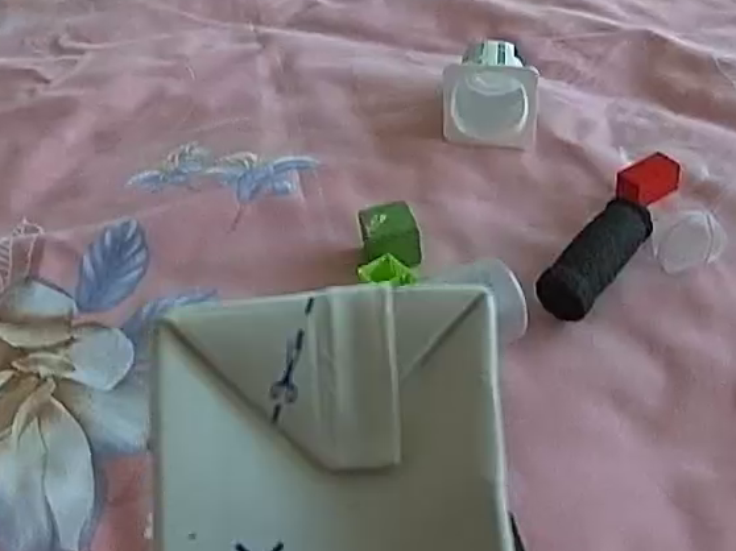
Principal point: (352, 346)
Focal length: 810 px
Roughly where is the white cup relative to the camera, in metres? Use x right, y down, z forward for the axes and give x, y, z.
[0.081, -0.158, 0.520]

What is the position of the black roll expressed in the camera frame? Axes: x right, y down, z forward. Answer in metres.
[0.124, -0.041, 0.425]

